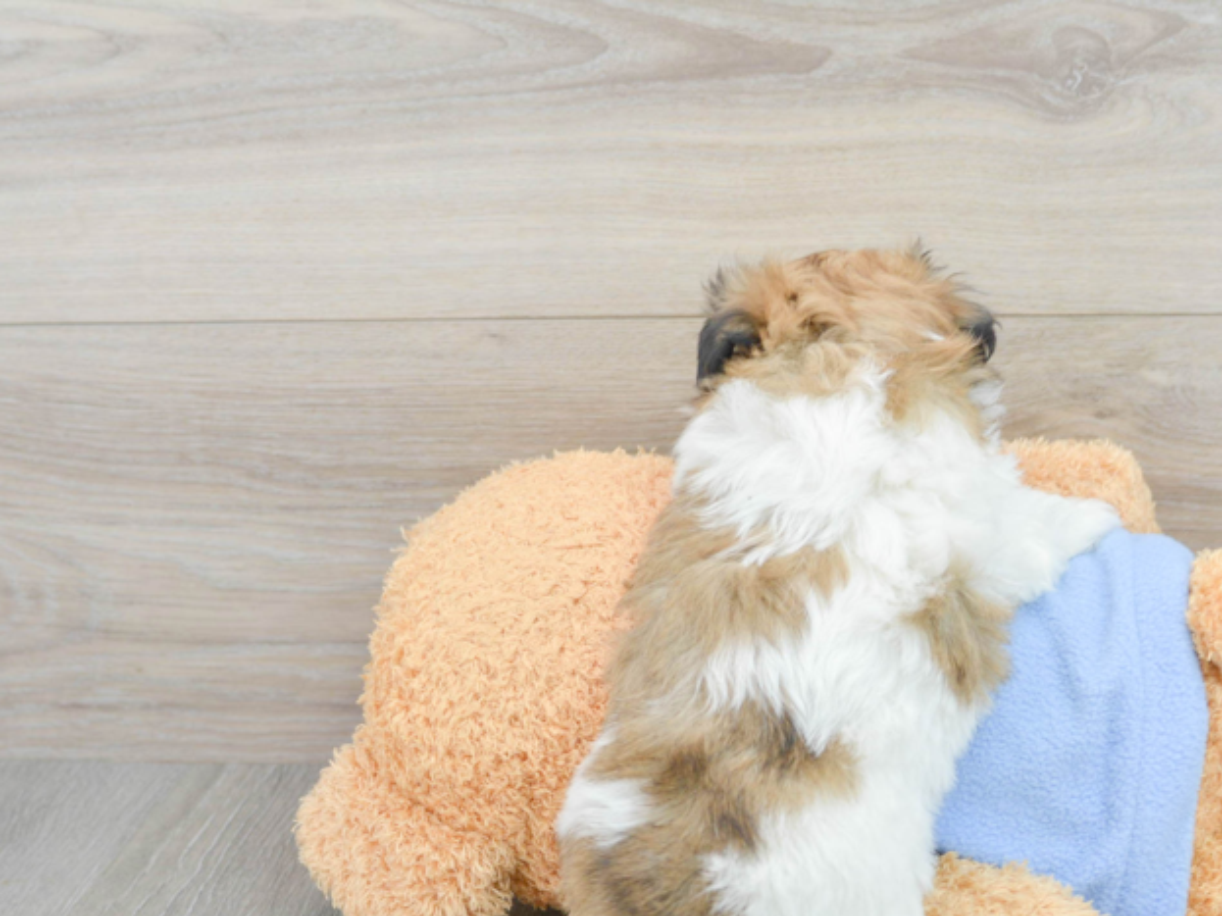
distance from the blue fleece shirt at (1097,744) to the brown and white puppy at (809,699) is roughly 0.125 metres
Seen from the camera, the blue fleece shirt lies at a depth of 0.670 metres.
